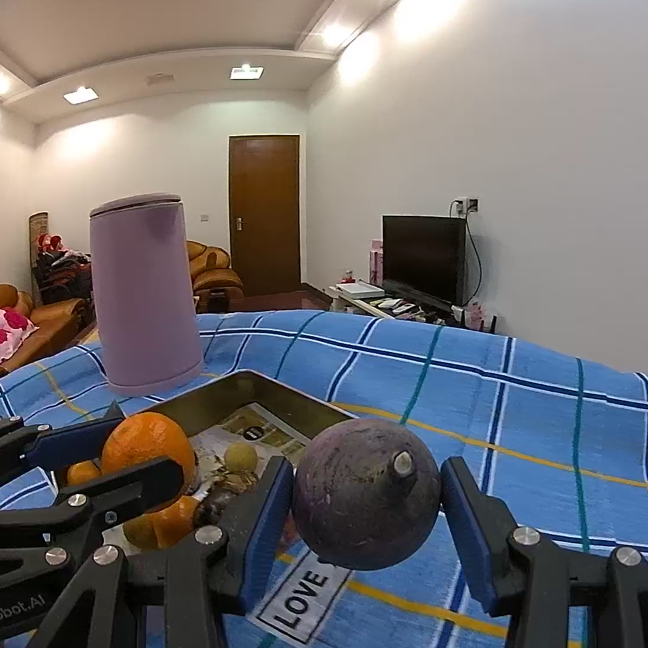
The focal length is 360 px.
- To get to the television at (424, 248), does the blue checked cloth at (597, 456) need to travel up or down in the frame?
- Up
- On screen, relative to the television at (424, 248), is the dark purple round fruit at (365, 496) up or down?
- Down
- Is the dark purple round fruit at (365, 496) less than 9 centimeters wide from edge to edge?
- Yes
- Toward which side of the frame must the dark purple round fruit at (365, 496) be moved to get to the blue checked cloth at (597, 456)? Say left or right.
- Right
